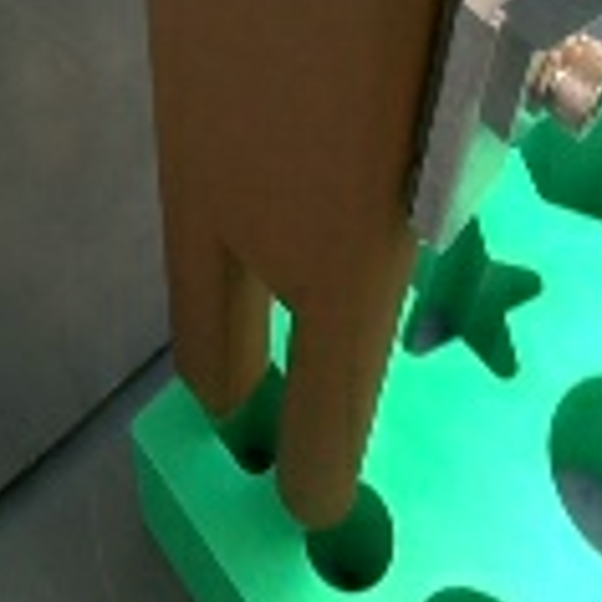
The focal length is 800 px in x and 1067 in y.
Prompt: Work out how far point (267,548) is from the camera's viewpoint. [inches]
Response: 9

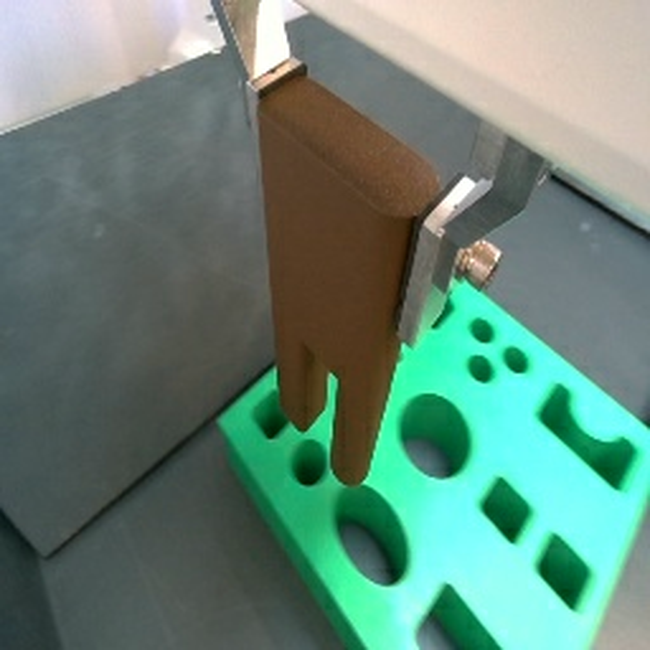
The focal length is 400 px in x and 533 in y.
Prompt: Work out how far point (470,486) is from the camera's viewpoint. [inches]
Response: 10

